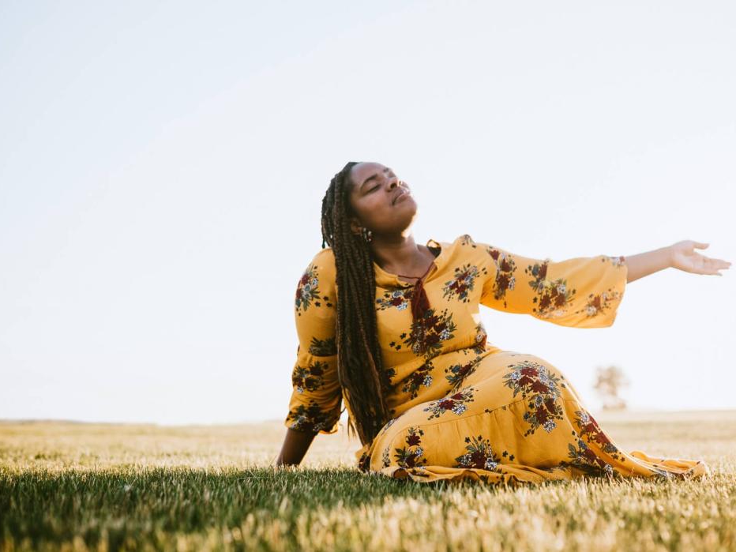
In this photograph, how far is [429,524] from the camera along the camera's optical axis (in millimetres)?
2039

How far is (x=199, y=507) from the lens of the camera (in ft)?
7.92

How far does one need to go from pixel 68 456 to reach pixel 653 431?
576 inches

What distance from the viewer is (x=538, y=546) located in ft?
5.66

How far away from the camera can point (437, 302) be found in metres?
4.31

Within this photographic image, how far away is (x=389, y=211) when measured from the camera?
177 inches

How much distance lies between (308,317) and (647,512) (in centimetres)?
279

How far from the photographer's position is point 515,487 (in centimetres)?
316

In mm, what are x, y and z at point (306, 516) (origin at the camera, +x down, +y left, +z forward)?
(890, 222, 2158)

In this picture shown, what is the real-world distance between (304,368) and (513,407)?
1.74m

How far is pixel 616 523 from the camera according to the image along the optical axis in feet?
6.64

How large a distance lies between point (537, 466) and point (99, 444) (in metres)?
8.68

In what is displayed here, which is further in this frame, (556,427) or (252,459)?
(252,459)

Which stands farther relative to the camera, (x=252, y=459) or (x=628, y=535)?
(x=252, y=459)

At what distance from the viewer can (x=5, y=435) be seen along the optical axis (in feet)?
45.0

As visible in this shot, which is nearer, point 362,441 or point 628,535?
point 628,535

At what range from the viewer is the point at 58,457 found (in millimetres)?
6726

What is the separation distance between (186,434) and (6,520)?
50.5 feet

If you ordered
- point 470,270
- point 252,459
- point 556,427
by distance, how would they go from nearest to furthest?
1. point 556,427
2. point 470,270
3. point 252,459

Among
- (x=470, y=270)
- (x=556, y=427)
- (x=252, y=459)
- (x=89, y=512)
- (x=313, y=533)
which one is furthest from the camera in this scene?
(x=252, y=459)

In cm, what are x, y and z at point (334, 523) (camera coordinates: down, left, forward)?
(88, 12, 208)

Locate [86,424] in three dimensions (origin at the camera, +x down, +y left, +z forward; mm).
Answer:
(5884, 11077, 23804)

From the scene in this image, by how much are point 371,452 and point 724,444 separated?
8.69 metres
